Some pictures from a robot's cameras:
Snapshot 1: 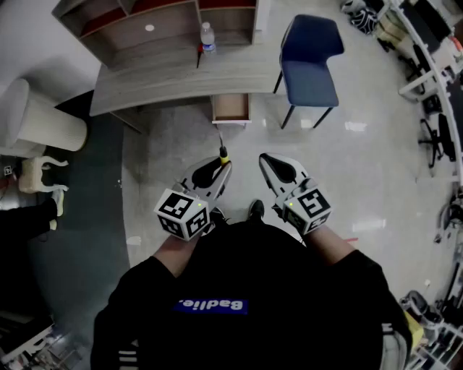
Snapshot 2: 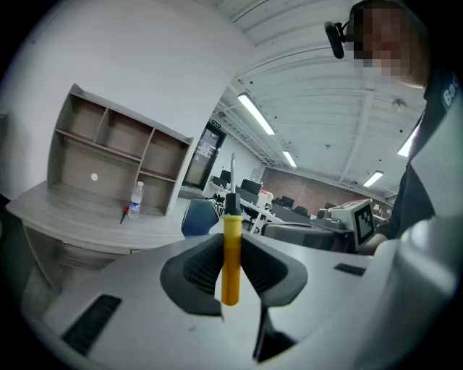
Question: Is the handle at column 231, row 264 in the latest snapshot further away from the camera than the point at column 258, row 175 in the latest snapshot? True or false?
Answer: False.

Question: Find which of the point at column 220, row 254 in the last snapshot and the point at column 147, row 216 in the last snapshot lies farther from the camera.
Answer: The point at column 147, row 216 in the last snapshot.

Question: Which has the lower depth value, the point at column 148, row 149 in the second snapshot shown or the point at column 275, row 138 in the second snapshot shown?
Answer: The point at column 148, row 149 in the second snapshot shown.

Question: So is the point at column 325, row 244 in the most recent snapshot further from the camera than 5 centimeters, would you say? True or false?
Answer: True.

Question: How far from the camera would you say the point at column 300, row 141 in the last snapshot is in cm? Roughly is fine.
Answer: 272 centimeters.

